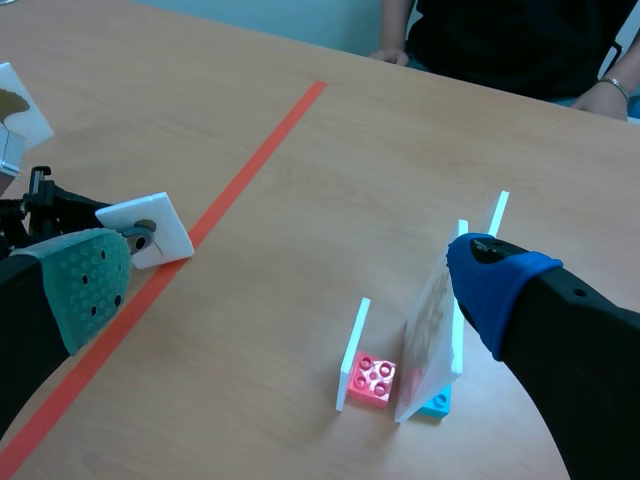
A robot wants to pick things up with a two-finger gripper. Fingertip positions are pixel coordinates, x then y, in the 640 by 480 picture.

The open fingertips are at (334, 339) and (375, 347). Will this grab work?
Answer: Yes

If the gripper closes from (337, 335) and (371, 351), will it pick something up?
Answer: Yes

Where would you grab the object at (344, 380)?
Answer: [[334, 342], [372, 354]]

